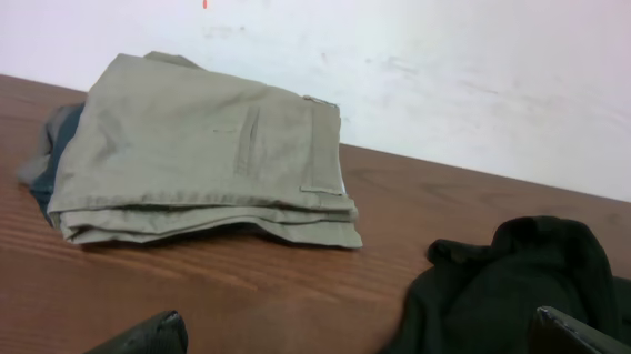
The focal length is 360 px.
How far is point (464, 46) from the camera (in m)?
0.546
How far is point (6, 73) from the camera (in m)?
0.557
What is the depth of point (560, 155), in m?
0.639
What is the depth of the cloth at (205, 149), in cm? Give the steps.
Actual span: about 26.3 cm
Opposite edges: (67, 147), (336, 151)
Span in the image = sqrt((336 - 67)^2 + (151 - 147)^2) = 269 px
Depth = focal length * actual span / span in the image = 360 * 26.3 / 269 = 35.2 cm
